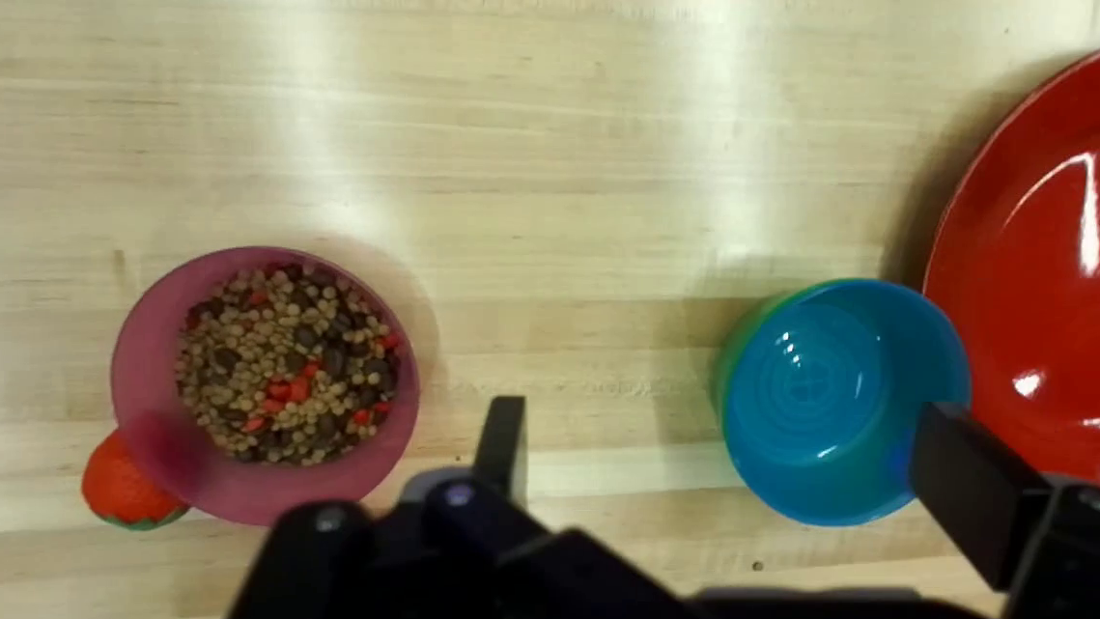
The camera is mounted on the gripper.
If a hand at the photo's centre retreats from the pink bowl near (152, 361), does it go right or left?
right
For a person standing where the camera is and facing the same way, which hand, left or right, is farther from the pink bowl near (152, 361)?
right
